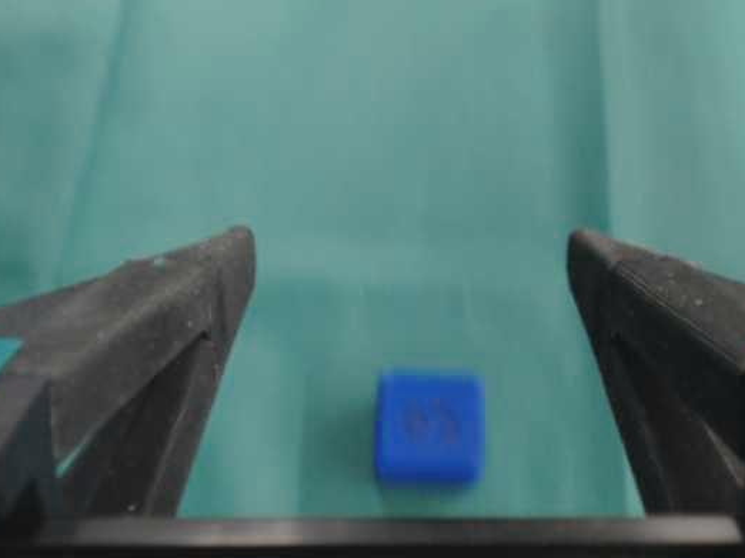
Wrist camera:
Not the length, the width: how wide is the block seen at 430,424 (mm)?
Something like 38 millimetres.
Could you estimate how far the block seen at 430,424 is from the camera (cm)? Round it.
About 32 centimetres.
